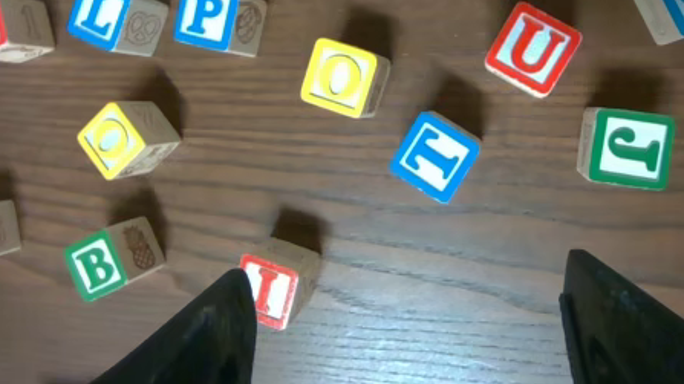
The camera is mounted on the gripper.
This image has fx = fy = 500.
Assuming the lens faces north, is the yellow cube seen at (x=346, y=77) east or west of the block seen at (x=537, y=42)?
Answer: west
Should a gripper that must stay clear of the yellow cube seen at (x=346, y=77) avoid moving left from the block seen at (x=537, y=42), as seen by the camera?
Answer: yes
